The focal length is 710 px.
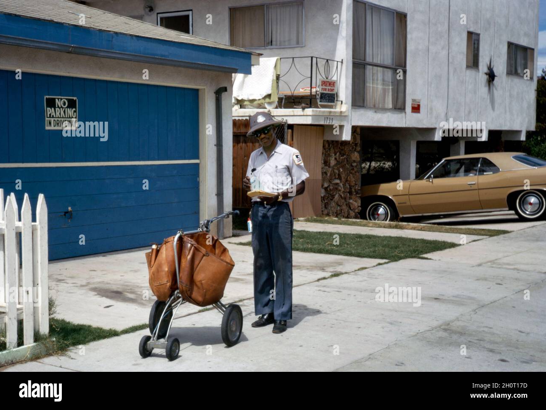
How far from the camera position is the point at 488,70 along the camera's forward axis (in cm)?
2244

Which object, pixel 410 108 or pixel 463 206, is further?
pixel 410 108

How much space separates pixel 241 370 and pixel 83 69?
6.16m

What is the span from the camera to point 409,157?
20.0 meters

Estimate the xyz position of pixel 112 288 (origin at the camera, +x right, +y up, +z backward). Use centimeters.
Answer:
(-186, -96, -822)

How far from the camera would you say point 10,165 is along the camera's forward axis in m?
9.21

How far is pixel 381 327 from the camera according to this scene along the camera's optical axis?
21.7 ft

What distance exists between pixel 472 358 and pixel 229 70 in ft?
24.5

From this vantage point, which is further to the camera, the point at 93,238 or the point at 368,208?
the point at 368,208

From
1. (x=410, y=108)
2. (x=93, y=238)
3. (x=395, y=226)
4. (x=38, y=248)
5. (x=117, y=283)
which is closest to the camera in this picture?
(x=38, y=248)

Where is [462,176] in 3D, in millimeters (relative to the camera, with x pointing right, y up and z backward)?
(4221, 641, -15788)

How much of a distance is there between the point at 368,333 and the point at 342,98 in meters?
10.4

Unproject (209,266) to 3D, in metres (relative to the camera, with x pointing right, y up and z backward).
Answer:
(-0.49, -0.48, -5.51)

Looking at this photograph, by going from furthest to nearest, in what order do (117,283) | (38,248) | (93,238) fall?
(93,238), (117,283), (38,248)

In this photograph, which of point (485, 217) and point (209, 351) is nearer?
point (209, 351)

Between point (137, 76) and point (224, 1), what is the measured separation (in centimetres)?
758

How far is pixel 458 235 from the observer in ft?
43.6

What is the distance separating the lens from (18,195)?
932 centimetres

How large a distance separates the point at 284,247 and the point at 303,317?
0.96 metres

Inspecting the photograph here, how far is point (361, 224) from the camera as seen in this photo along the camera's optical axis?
15.1 m

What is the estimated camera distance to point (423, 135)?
19.9 meters

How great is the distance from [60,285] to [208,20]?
36.6 feet

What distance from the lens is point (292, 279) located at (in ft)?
21.0
